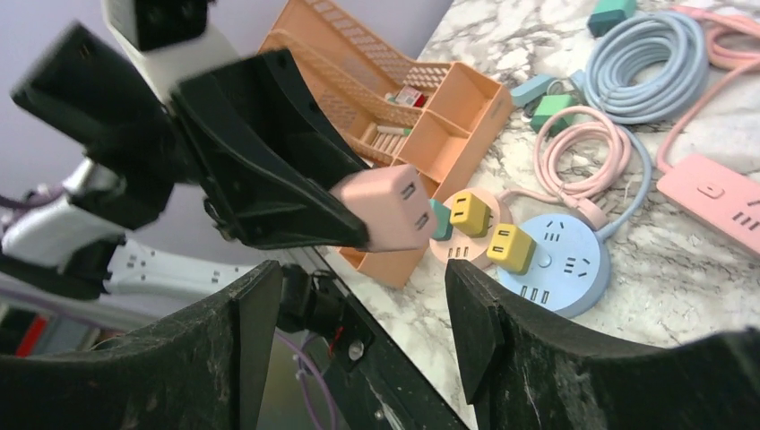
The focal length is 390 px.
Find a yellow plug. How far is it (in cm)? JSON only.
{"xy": [513, 245], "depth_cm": 38.6}
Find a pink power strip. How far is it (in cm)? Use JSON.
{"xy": [713, 193], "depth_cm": 31.7}
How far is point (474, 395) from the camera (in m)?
0.108
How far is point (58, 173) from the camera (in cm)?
62.0
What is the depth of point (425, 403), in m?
0.464
